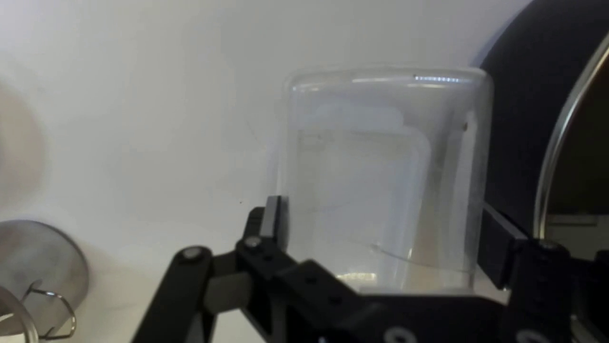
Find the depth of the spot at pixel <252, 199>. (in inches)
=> Estimated at 10.2 inches.
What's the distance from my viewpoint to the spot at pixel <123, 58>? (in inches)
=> 9.0 inches, roughly.
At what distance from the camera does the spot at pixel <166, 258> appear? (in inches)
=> Estimated at 10.6 inches.
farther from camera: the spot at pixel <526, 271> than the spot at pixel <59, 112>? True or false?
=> False
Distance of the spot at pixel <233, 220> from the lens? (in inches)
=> Looks like 10.3 inches.
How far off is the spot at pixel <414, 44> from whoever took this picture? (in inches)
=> It's about 9.2 inches away.
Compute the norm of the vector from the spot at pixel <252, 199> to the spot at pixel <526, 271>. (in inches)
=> 7.5 inches or so.
